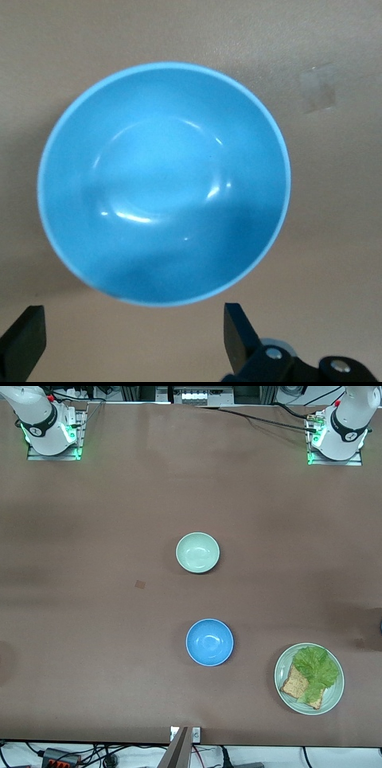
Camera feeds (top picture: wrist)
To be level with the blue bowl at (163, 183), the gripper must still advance 5 cm.
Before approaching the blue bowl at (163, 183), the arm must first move 2 cm right and 7 cm up.
